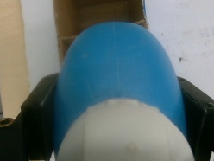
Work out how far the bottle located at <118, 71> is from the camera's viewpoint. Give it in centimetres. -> 7
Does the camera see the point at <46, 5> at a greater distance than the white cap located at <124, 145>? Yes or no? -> yes
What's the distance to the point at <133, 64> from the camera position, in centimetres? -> 8
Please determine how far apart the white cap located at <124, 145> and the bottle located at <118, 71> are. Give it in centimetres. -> 3
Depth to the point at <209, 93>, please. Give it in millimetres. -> 356
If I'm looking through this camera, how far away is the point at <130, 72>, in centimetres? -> 7
